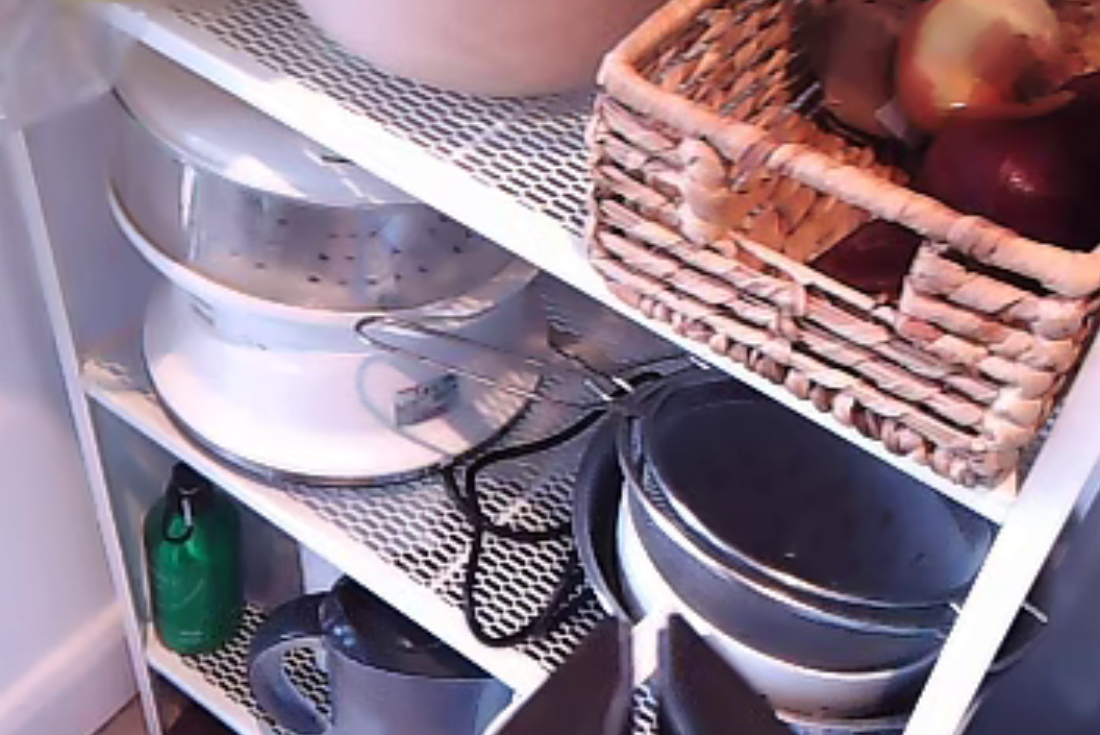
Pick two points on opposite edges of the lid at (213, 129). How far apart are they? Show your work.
Physical size: about 14.3 cm
Edge pixels: (124, 80), (351, 206)
Size in the image = sqrt((351 - 124)^2 + (206 - 80)^2) = 260 px
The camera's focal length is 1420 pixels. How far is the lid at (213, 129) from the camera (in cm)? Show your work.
Depth = focal length * physical size / size in the image = 1420 * 14.3 / 260 = 78.1 cm
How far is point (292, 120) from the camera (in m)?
0.662
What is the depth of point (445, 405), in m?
0.909
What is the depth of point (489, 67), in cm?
63.0
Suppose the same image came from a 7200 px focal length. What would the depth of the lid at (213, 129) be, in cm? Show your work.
Depth = focal length * physical size / size in the image = 7200 * 14.3 / 260 = 396.0 cm
